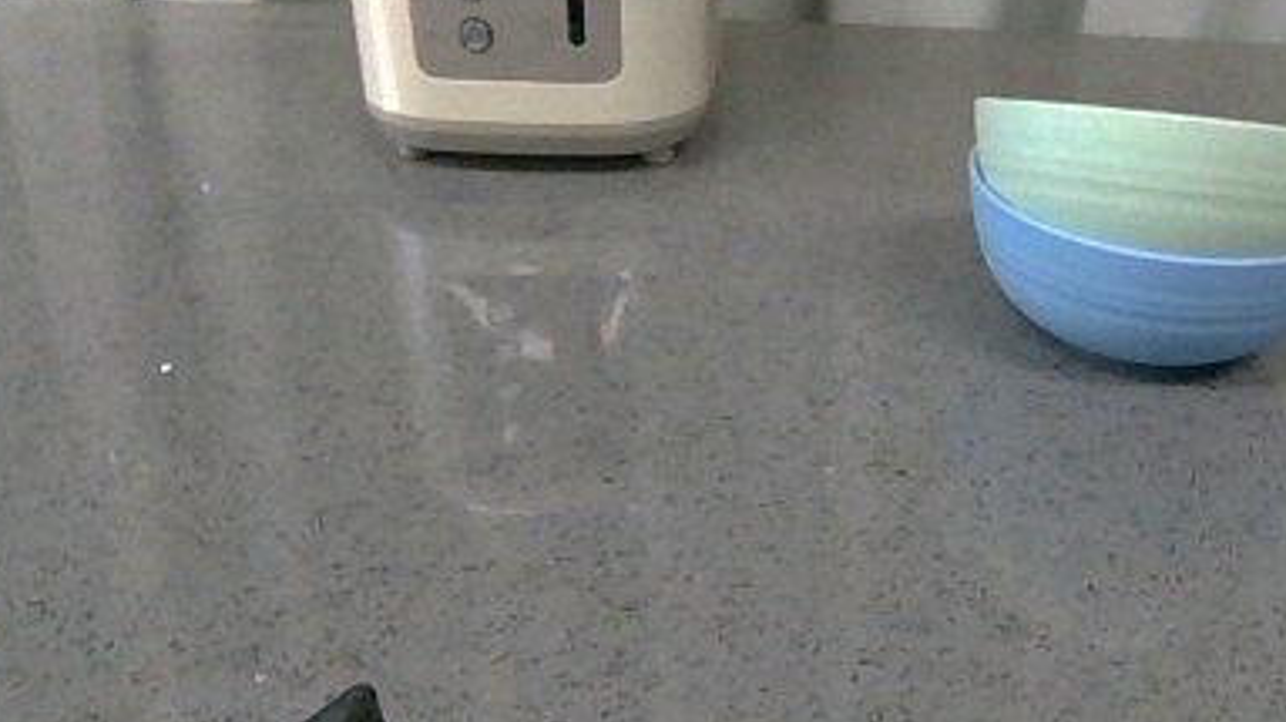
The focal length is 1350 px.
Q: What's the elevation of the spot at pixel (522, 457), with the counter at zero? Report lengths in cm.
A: The spot at pixel (522, 457) is 0.0 centimeters above the counter.
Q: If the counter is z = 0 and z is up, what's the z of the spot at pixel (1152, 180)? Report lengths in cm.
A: Measured up from the counter, the spot at pixel (1152, 180) is at 5.3 centimeters.
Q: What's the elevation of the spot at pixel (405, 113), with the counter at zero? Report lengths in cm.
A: Relative to the counter, the height of the spot at pixel (405, 113) is 3.0 centimeters.
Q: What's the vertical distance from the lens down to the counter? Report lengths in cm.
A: The camera is 21.8 centimeters above the counter.
